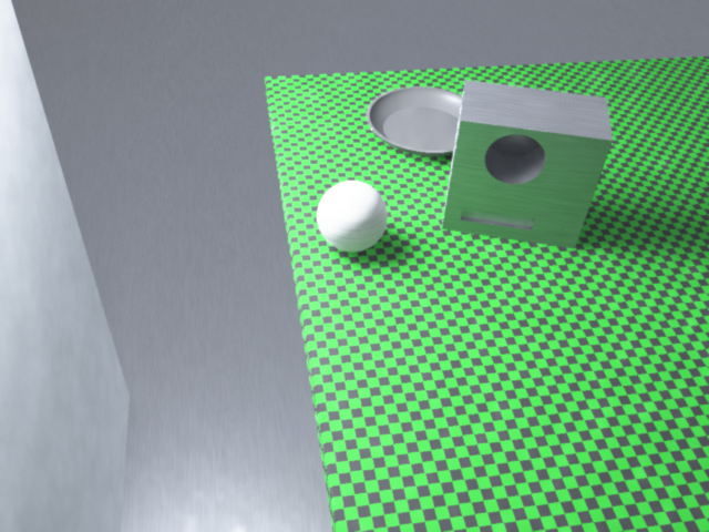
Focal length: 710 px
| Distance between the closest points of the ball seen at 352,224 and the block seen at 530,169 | 6 centimeters |
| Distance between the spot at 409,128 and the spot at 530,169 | 21 centimeters |
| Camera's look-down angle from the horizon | 44 degrees |
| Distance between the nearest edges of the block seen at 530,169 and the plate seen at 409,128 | 4 centimeters |
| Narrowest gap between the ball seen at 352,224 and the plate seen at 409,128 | 12 centimeters |
